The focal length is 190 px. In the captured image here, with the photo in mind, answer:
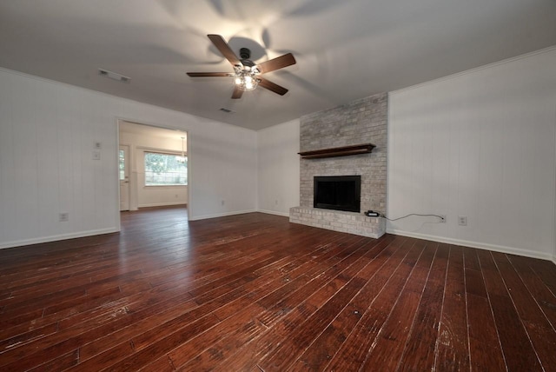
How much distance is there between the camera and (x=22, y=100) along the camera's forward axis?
2.80 metres

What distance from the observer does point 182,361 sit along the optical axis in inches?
39.8

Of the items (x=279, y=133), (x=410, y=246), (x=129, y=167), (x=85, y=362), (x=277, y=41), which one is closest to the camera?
(x=85, y=362)

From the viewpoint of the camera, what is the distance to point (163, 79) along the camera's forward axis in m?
2.94

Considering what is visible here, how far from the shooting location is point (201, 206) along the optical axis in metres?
4.75

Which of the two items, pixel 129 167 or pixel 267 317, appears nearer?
pixel 267 317

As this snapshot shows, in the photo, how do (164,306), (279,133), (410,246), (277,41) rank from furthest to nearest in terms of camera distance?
(279,133) → (410,246) → (277,41) → (164,306)

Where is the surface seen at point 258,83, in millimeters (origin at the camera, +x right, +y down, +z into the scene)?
(-249, -1302, 2459)

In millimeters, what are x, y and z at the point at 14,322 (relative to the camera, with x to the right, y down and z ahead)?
(-1754, 910, 1283)

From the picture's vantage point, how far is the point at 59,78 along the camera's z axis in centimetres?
294

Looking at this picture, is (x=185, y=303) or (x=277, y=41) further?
(x=277, y=41)

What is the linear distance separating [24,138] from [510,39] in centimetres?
635

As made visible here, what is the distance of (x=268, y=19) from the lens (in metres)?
1.85

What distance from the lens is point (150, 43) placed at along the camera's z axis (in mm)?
2160

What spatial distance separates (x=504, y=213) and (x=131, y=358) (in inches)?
160

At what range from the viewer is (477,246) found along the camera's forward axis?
268 centimetres

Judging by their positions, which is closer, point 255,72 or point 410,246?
point 255,72

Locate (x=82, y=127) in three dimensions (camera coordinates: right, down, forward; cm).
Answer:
(-331, -99, 325)

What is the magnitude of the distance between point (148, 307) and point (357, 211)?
3.46 meters

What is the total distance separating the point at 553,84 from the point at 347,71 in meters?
2.35

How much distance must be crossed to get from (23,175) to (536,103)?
22.8ft

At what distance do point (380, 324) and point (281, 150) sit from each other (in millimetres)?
4424

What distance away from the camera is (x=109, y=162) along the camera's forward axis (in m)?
3.51
